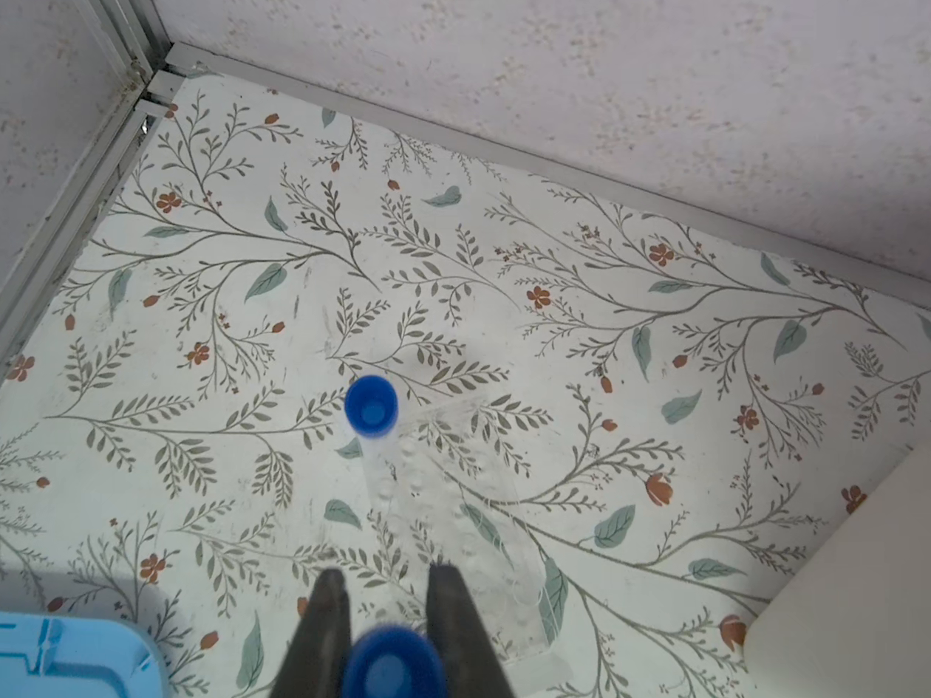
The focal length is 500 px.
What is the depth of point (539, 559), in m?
0.278
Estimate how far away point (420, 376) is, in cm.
31.0
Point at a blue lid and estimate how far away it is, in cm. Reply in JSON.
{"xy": [394, 679], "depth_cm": 6.5}
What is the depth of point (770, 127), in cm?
31.0
